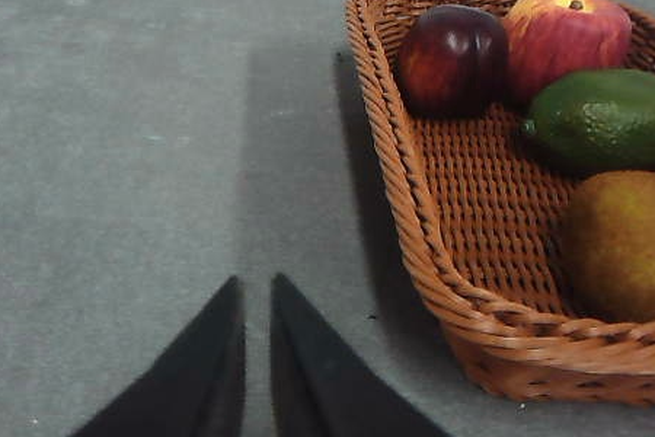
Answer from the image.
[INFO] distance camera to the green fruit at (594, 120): 12.8 inches
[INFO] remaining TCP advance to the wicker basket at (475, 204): 7.4 inches
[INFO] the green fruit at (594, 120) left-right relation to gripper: right
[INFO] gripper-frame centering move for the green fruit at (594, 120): right by 6.4 inches, down by 1.4 inches
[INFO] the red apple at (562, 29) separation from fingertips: 11.9 inches
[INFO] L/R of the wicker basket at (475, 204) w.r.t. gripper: right
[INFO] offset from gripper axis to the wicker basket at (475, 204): right by 4.1 inches, down by 2.9 inches
